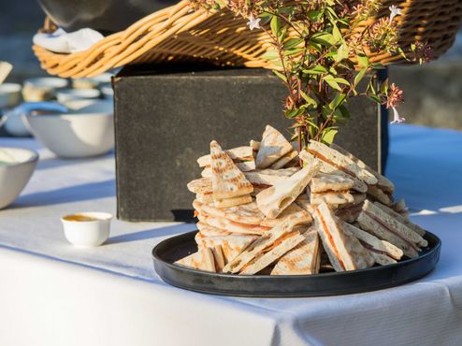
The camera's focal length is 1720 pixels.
[request] what is distance of the white cup at (87, 228) to the camera
[reply] around 7.7 ft
[request] depth of the dark grey box
[reply] around 8.4 ft
[request] Where along the depth axis is the white ceramic bowl at (77, 129), counting from the camera?
[reply] around 10.0 ft
